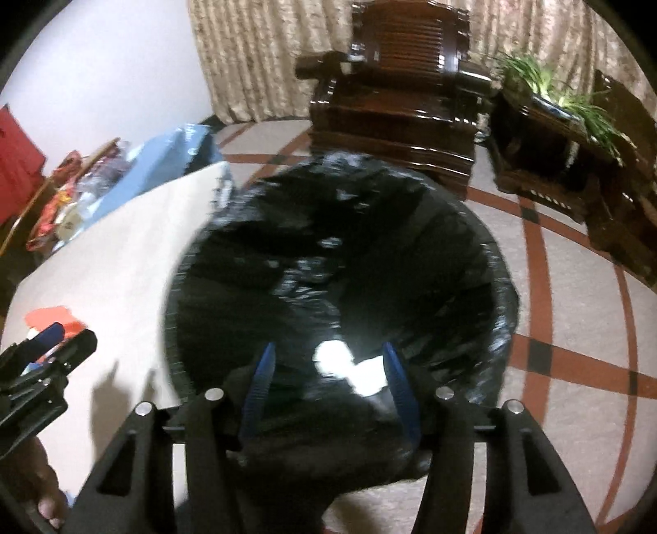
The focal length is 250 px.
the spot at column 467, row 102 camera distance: 27.4 in
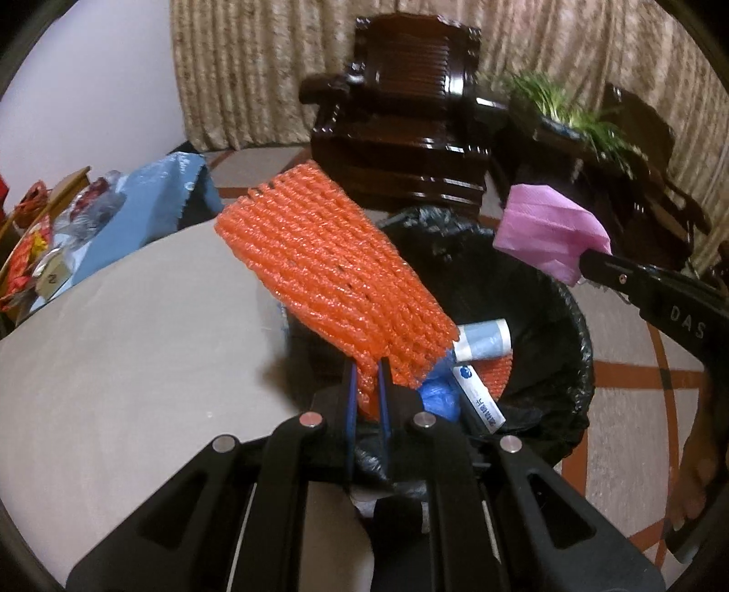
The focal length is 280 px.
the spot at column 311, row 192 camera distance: 5.1 in
